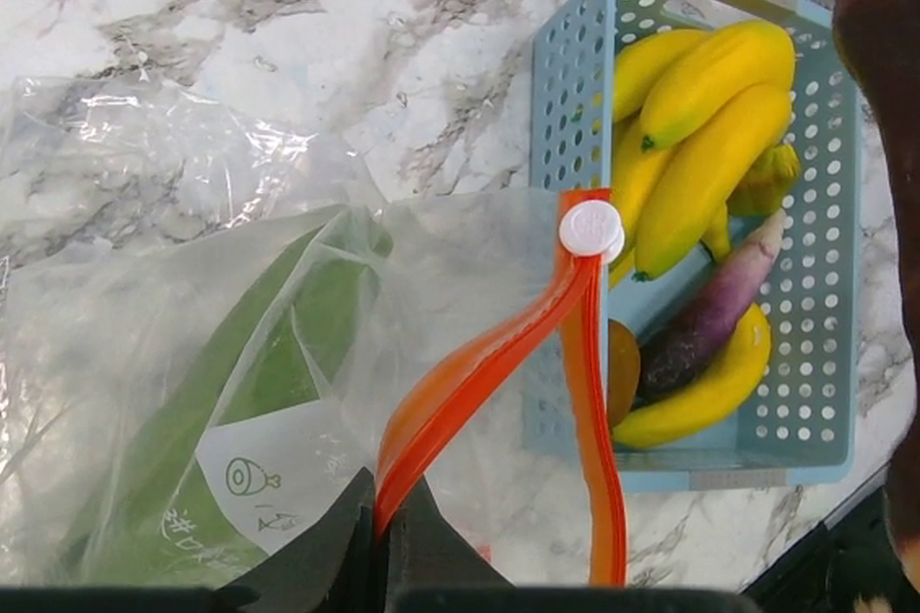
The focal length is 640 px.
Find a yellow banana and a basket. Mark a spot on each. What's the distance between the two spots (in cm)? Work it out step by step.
Yellow banana: pixel (746, 54), depth: about 33.6 cm
Basket: pixel (790, 436), depth: about 43.6 cm
Difference in the image plane: about 22.5 cm
Depth difference = 43.6 - 33.6 = 10.0 cm
Straight-line distance = sqrt(difference in the image plane^2 + depth difference^2) = sqrt(22.5^2 + 10.0^2) = 24.6 cm
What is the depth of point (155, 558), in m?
0.303
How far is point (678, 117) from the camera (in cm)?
32.3
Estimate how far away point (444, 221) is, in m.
0.377
